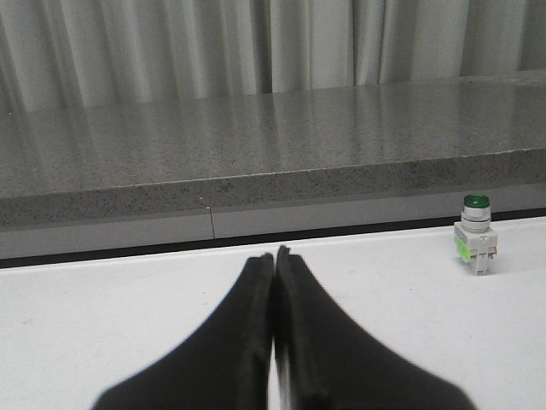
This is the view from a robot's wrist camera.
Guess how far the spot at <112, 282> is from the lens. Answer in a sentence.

In this image, the depth of the spot at <112, 282> is roughly 48.8 centimetres.

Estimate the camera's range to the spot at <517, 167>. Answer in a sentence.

Along the camera's viewing axis, the spot at <517, 167> is 51.6 centimetres out.

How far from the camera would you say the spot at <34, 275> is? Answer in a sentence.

The distance from the camera to the spot at <34, 275> is 51.2 centimetres.

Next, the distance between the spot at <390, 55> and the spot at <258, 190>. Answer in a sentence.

As the crow flies, the spot at <390, 55> to the spot at <258, 190> is 74.8 centimetres.

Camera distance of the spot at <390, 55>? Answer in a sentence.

The z-distance from the camera to the spot at <390, 55> is 109.5 centimetres.

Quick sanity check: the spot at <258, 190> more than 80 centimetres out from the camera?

no

